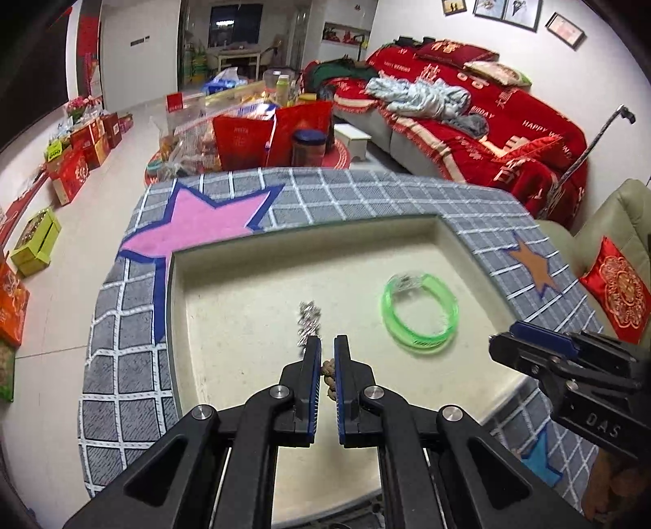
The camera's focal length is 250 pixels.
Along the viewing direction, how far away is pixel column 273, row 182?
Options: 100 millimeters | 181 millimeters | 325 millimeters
325 millimeters

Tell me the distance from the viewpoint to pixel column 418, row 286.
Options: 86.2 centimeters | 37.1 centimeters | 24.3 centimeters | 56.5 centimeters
24.3 centimeters

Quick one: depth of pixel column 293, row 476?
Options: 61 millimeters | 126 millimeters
126 millimeters

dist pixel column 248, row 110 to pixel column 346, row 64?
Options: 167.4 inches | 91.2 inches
91.2 inches

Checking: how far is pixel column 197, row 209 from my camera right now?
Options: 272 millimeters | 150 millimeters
272 millimeters

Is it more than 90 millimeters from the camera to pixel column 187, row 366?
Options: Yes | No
Yes

